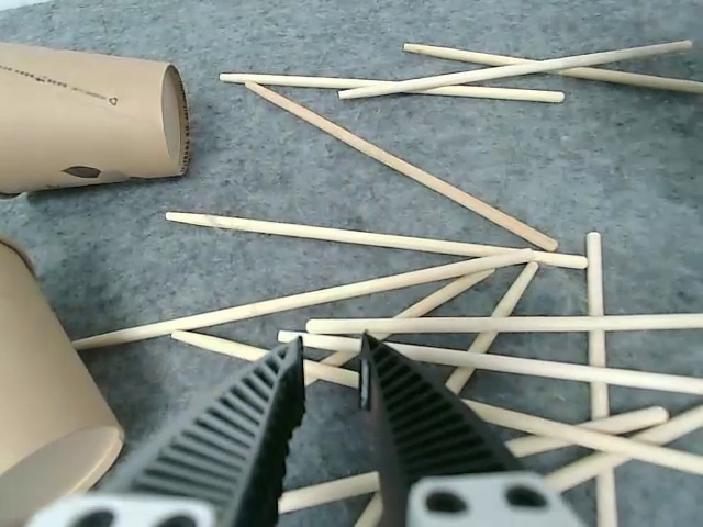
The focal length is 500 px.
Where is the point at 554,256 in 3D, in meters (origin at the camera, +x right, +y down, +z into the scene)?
(0.088, 0.000, 0.206)

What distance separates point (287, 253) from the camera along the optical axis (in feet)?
0.719

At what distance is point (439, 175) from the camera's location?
0.770ft

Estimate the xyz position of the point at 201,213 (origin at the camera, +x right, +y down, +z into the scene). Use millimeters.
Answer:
(-64, -20, 230)

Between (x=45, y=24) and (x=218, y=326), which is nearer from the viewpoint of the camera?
(x=218, y=326)

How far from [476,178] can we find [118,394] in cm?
17.8

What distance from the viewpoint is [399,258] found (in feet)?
0.700

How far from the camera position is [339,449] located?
0.590 feet

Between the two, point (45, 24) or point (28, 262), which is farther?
point (45, 24)

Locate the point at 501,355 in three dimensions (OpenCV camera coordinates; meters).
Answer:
(0.060, 0.037, 0.187)

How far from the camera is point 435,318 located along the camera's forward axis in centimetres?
19.1

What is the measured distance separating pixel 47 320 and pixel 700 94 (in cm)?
30.9

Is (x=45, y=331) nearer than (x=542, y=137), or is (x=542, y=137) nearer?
(x=45, y=331)

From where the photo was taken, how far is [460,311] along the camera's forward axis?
19.7 cm

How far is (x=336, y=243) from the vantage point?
219mm

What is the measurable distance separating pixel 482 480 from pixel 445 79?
22.3 cm

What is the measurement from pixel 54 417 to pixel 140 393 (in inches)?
1.93

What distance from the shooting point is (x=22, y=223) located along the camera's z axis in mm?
230

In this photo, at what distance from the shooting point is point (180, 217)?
0.227 m

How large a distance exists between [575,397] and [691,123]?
0.158 m
